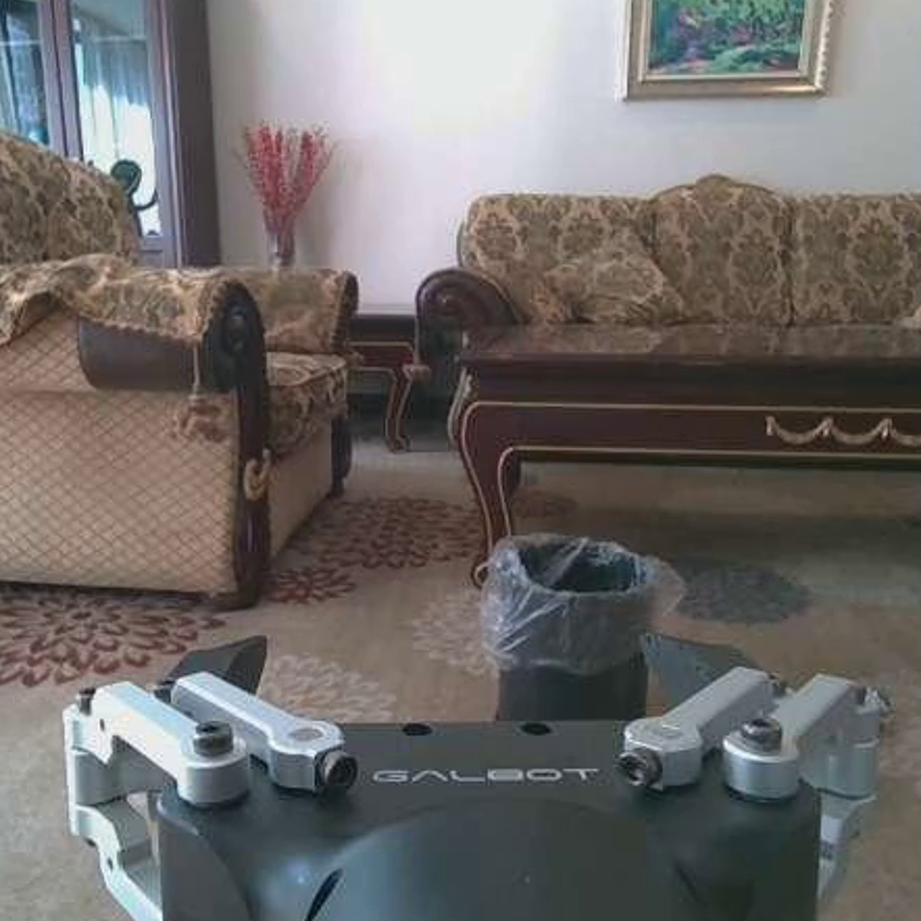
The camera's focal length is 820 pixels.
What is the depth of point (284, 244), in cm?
356.7
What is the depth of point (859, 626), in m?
1.586
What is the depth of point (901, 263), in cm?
310.7
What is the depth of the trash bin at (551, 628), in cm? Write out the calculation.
Real span ≈ 22.1 cm
Opposite edges: (484, 628), (646, 628)
Span in pixels = 646 - 484 = 162 px
Distance from the camera = focal length · real span / span in pixels = 820 · 22.1 / 162 = 111.9 cm
